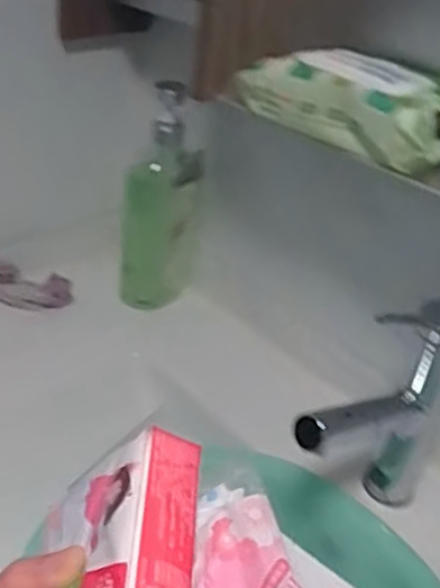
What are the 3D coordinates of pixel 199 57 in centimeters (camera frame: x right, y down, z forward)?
(-1.9, -21.2, 64.0)

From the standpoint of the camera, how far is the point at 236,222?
848mm

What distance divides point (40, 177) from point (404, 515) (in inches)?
22.58

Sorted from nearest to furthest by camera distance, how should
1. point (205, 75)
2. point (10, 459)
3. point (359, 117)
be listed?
point (359, 117) < point (205, 75) < point (10, 459)

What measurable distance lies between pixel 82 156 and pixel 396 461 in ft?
1.726

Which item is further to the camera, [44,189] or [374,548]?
[44,189]

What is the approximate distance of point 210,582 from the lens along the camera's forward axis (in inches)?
10.38

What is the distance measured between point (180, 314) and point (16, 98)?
32.6 cm

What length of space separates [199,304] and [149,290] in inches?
2.61

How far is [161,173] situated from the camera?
2.747 feet

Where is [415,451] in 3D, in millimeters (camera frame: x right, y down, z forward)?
(182, 146, 687)

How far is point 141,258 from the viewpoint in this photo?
2.948 ft

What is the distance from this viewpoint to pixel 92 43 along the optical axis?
840 millimetres

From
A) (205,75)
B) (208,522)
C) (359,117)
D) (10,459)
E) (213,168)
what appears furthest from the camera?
(213,168)

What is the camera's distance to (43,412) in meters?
0.729

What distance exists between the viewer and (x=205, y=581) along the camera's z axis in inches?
10.32

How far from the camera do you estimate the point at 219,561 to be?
0.271 m

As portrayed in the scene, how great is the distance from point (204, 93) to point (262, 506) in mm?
472

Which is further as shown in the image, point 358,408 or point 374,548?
point 374,548

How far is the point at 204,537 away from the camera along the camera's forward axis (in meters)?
0.273

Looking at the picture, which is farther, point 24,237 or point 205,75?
point 24,237

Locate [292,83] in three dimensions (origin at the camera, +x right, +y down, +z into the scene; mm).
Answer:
(57, -167, 570)

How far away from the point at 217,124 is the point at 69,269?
278mm
